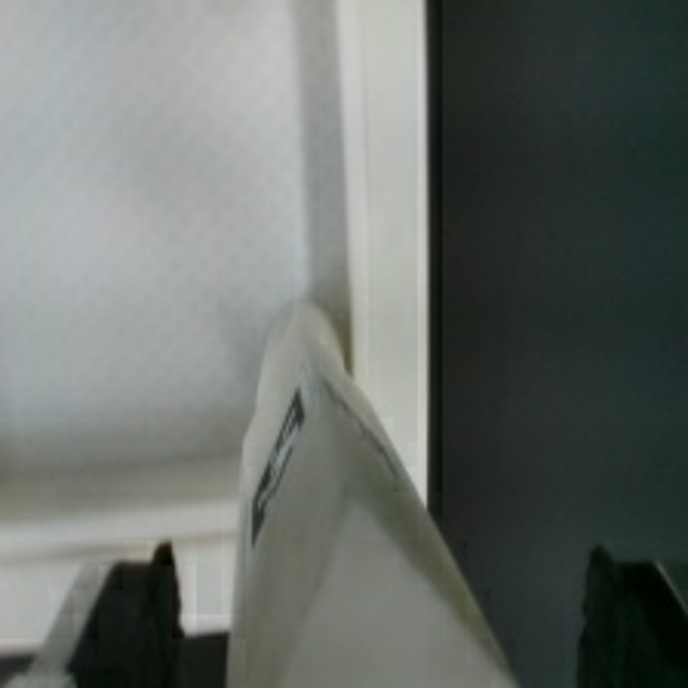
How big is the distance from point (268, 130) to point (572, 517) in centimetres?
16.4

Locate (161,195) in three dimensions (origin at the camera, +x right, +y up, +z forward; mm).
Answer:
(-71, 30, 184)

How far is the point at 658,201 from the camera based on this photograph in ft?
0.67

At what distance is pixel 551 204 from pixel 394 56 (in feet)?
0.27

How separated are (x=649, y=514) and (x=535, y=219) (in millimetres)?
99

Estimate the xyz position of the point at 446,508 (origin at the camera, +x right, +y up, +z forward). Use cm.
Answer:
(4.3, -4.2, 21.5)

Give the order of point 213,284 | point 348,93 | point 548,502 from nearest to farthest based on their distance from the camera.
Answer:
point 348,93
point 213,284
point 548,502

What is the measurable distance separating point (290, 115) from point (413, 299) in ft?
0.20

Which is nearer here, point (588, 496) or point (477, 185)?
point (477, 185)

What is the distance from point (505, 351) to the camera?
20.7 centimetres

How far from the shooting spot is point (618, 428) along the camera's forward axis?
217mm

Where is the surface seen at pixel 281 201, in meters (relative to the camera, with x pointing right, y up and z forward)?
(-0.026, 0.030, 0.188)

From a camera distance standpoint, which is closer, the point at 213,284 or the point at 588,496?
the point at 213,284

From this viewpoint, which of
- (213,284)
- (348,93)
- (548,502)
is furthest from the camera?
(548,502)

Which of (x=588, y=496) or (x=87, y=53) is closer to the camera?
(x=87, y=53)

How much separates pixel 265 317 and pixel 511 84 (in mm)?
110

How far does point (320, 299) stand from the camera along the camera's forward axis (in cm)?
19.5

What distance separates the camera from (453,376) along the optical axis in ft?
0.68

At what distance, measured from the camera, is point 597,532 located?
224 millimetres

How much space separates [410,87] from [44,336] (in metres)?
0.15

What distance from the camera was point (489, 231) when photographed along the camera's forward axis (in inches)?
7.81

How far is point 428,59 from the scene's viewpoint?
7.34 inches

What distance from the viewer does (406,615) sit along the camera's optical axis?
6.5 cm
